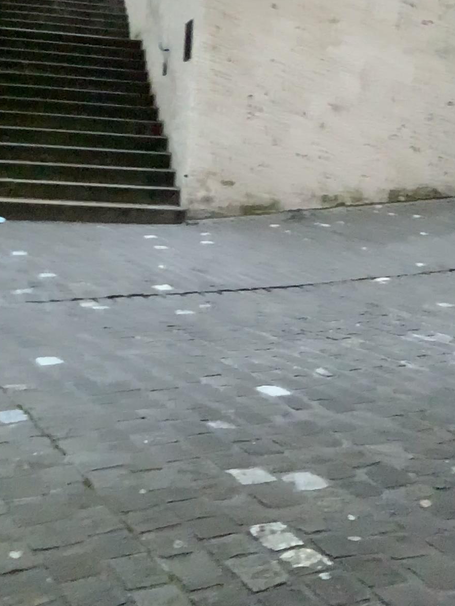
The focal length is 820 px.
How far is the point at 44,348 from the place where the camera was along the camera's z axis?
3.00 metres

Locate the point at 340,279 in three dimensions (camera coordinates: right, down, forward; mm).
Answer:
(652, -141, 4797)

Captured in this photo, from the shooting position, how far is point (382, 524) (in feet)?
5.82

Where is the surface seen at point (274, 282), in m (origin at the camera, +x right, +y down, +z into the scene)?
(0.26, -0.11, 4.59)

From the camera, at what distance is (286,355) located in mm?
3074

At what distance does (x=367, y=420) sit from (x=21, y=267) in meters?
2.93

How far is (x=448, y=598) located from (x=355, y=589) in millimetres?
162

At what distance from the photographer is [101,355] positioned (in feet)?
9.61

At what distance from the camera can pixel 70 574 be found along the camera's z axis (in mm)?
1471

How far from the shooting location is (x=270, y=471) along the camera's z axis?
78.8 inches

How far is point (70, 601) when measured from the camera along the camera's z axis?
1.39 m

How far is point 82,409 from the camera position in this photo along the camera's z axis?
2326 millimetres

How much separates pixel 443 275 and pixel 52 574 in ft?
13.0

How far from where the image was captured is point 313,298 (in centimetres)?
422

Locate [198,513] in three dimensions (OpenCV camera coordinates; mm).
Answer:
(-63, 437, 1750)
